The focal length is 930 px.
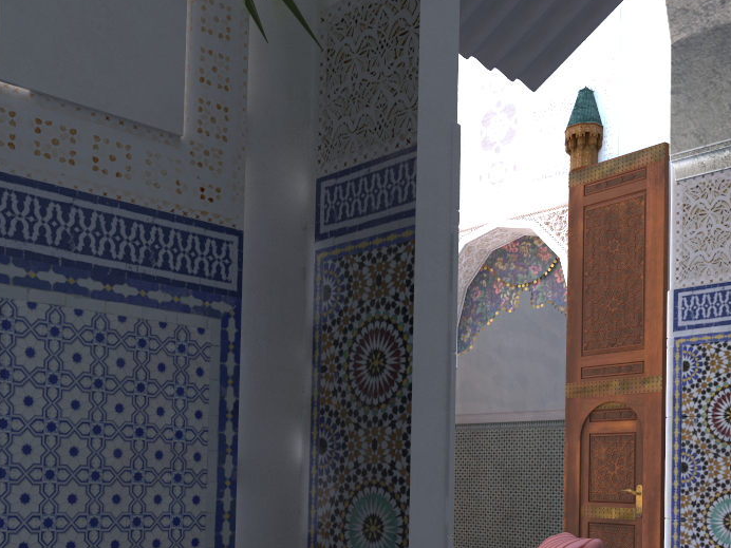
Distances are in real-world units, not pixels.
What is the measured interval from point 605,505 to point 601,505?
1.0 inches

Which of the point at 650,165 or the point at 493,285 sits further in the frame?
the point at 493,285

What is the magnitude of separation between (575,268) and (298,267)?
3.82m

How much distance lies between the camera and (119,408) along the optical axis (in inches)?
45.4

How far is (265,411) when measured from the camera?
1.33 m

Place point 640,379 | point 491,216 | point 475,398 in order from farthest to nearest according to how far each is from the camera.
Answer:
point 475,398, point 491,216, point 640,379

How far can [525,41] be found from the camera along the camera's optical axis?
3.03 metres

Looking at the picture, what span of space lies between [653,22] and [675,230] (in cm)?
320

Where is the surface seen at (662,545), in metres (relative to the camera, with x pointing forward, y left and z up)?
(4.34, -1.42, -1.28)

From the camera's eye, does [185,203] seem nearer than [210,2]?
Yes

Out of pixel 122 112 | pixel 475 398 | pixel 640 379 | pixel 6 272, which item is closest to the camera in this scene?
pixel 6 272

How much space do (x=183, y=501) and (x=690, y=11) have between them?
65.5 inches

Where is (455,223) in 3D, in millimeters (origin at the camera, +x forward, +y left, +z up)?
(1209, -113, 61)

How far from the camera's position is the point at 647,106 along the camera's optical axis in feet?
16.5

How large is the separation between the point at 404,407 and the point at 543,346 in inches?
271

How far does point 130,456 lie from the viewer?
115 centimetres

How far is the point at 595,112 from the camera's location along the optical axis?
518cm

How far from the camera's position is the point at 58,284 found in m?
1.12

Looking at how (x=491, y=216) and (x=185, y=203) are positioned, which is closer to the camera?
(x=185, y=203)

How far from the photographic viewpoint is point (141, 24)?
1266 mm

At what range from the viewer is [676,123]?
2226 millimetres

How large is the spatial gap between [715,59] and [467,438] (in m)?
6.47

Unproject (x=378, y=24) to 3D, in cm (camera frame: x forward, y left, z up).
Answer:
(140, -2, 35)
